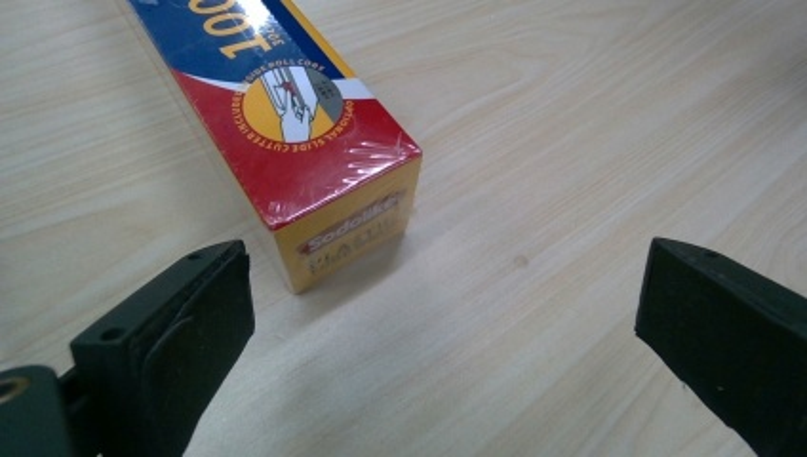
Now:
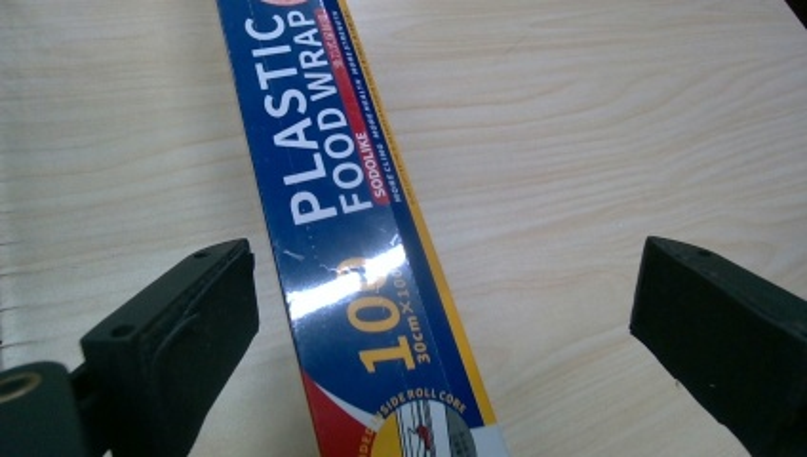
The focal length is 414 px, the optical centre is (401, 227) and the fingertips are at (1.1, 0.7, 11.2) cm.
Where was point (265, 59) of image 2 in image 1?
out of view
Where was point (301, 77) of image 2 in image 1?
out of view
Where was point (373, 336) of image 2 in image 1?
[230, 36]
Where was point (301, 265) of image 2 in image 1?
[157, 9]
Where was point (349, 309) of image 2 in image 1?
[205, 24]
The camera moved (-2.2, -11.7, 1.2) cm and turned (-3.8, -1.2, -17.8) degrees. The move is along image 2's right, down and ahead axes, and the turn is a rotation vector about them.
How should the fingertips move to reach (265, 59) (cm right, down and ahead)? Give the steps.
Same point in image 1: out of view, so can't triangulate
Depth ≈ 14.7 cm
Right of the camera = (x − centre x) × depth ÷ focal length = (265 − 401) × 14.7 ÷ 414 = -4.8 cm
Down from the camera = (y − centre y) × depth ÷ focal length = (59 − 227) × 14.7 ÷ 414 = -6.0 cm
Offset = (right, down, depth) − fingertips = (-4.8, -6.0, 14.7) − (1.1, 0.7, 11.2) = (-5.9, -6.7, 3.5) cm
Between the fingers? no
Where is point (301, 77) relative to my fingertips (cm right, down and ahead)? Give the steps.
Same point in image 1: out of view, so can't triangulate
Depth ≈ 14.6 cm
Right of the camera = (x − centre x) × depth ÷ focal length = (301 − 401) × 14.6 ÷ 414 = -3.5 cm
Down from the camera = (y − centre y) × depth ÷ focal length = (77 − 227) × 14.6 ÷ 414 = -5.3 cm
Offset = (right, down, depth) − fingertips = (-3.5, -5.3, 14.6) − (1.1, 0.7, 11.2) = (-4.6, -6.0, 3.4) cm
Between the fingers? no
